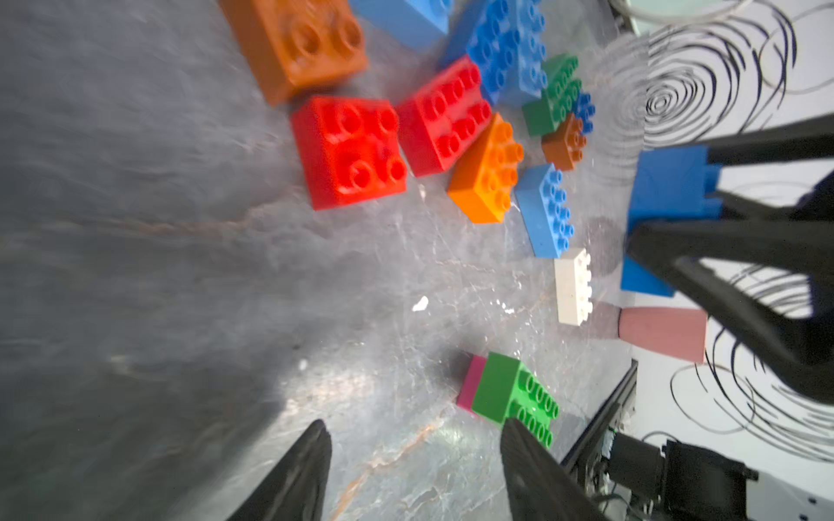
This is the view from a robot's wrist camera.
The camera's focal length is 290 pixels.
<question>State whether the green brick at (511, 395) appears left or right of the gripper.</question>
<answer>It's right for the green brick at (511, 395).</answer>
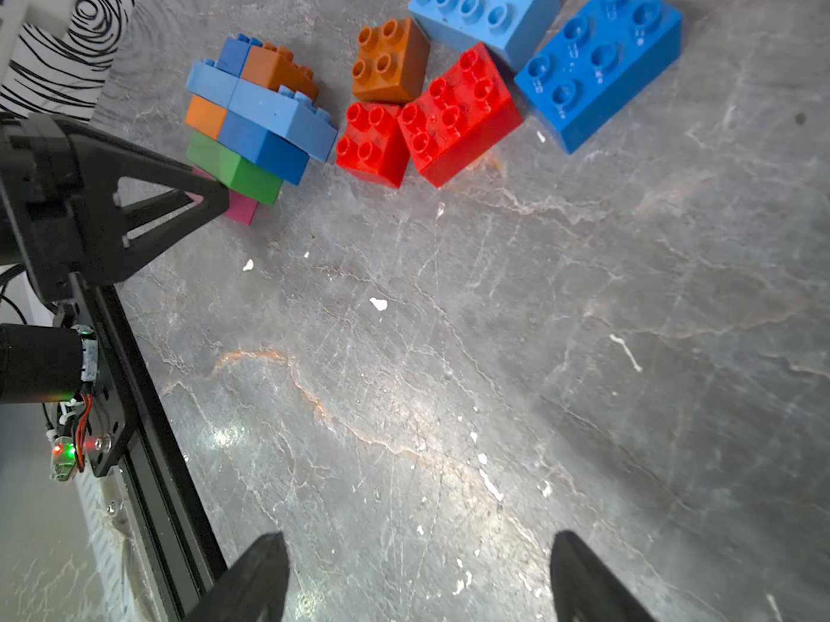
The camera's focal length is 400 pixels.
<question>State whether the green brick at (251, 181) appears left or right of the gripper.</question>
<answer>It's left for the green brick at (251, 181).</answer>
